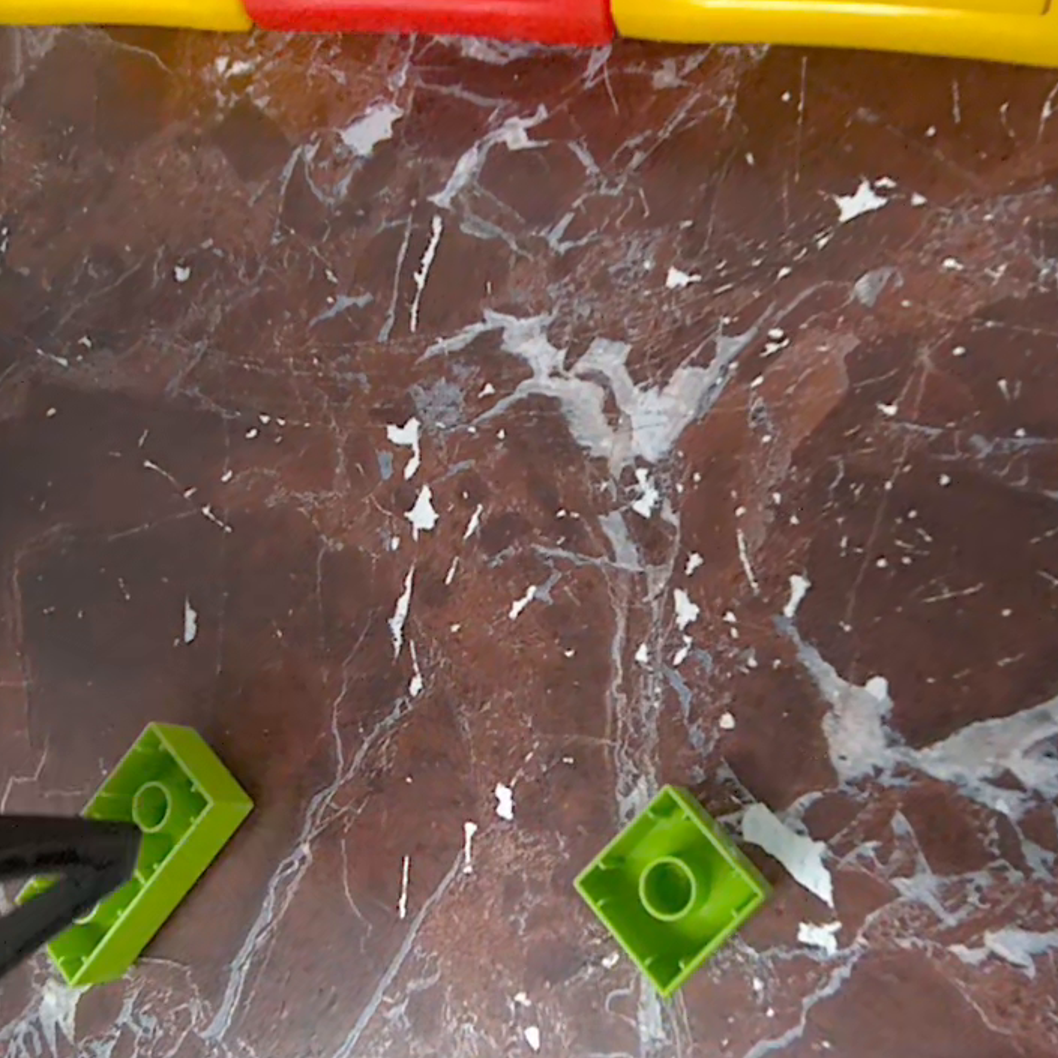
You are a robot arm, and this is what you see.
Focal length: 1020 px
Input: teleop here, will the small square lime green brick seen at <671, 883> fit between the pads at 6 centimeters open?
a: No
b: Yes
Output: b
Input: Please tell me whether the long lime green brick seen at <171, 788> or the small square lime green brick seen at <671, 883> is farther from the camera.
a: the small square lime green brick
b: the long lime green brick
Output: b
